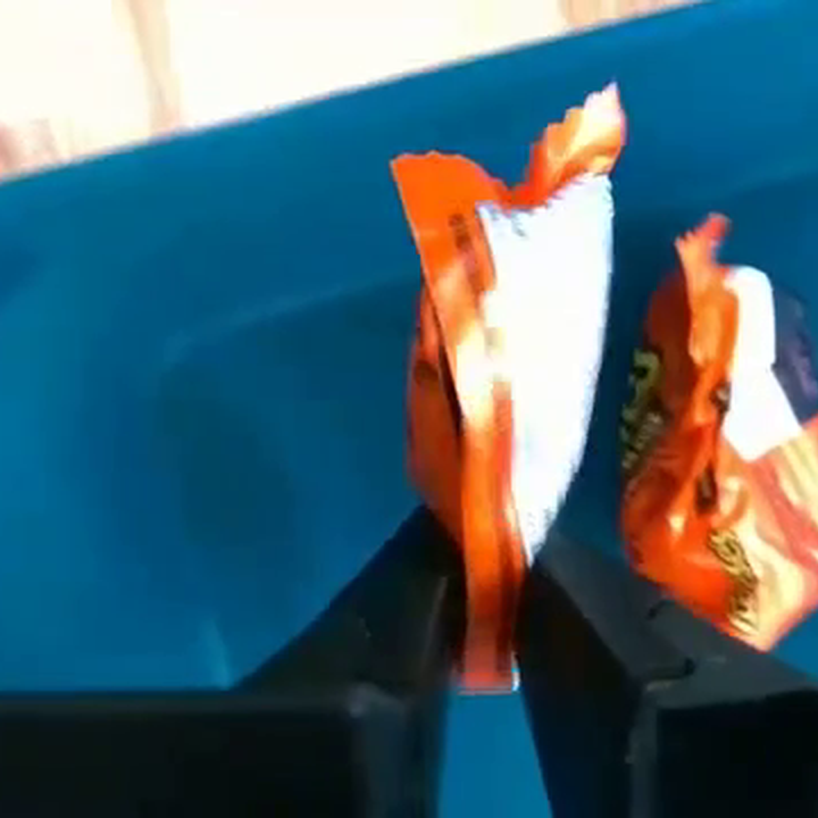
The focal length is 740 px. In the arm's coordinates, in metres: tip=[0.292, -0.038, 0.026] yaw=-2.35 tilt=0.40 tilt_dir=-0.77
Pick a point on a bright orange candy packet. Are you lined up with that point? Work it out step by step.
Bright orange candy packet: at (505, 341)
Where the gripper would land: (471, 510)
Gap right in the image ≈ -0.002 m
Gap up in the image ≈ 0.025 m
Image right, in the arm's axes = (cos(yaw), sin(yaw)) = (cos(-2.35), sin(-2.35)) = (-0.703, -0.711)
Image up, in the arm's axes = (-sin(yaw), cos(yaw)) = (0.711, -0.703)
Move = gap right × image right + gap up × image up = -0.002 × (-0.703, -0.711) + 0.025 × (0.711, -0.703) = (0.019, -0.016) m
Goal = tip + move = (0.292, -0.038) + (0.019, -0.016) = (0.311, -0.054) m
Distance to move = √(0.019² + (-0.016)²) = 0.025 m
Lined up (within 0.02 m)? 0.025 ≥ 0.02, so no
